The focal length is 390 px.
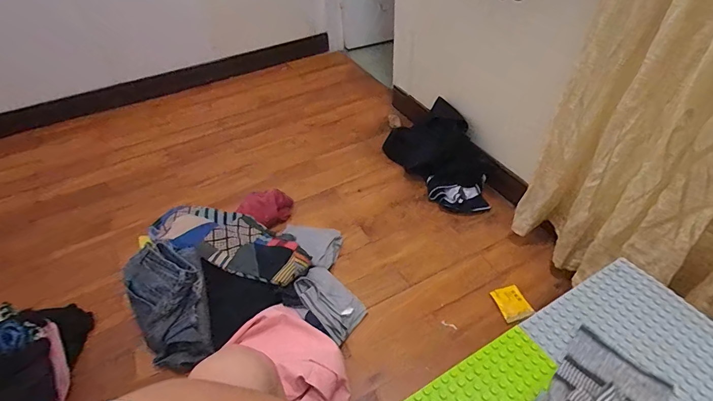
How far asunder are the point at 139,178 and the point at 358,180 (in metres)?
0.779

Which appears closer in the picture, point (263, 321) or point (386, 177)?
point (263, 321)

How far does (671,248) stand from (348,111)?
1122 millimetres

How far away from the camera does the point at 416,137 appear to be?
1.326m

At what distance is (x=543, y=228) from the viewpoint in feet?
3.567

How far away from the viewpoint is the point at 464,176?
1208 millimetres

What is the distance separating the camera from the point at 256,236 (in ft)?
3.429

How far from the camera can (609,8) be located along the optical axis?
2.272 feet

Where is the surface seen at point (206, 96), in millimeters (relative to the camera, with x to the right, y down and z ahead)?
(-640, -443, 1665)

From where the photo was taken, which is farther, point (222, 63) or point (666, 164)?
point (222, 63)

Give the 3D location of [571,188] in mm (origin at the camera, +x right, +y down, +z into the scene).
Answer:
(512, -28, 930)

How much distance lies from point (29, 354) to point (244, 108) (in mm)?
1115

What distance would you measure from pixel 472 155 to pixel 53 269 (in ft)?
4.248

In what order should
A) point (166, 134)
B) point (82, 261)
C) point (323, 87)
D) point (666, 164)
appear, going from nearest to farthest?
point (666, 164)
point (82, 261)
point (166, 134)
point (323, 87)

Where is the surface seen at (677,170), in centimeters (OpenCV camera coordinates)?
(54.0, -5.0, 65.8)

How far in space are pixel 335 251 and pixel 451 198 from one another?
1.293 feet

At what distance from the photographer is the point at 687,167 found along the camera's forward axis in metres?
0.637

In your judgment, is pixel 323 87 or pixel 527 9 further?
pixel 323 87

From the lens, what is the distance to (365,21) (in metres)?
1.890

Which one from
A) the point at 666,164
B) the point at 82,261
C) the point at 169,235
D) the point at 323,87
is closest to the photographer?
the point at 666,164

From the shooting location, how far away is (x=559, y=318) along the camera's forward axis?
2.018ft

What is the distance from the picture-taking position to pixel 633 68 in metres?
0.729

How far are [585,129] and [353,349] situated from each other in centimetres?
70.3
